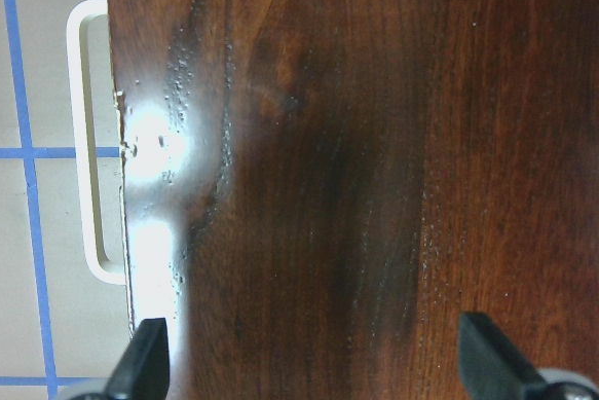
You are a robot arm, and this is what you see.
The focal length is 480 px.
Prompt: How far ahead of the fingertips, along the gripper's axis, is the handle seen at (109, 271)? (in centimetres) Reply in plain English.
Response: Something like 12.8 centimeters.

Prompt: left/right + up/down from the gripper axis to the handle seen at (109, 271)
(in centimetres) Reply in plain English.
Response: Shift 11.3 centimeters to the left and 2.9 centimeters down.

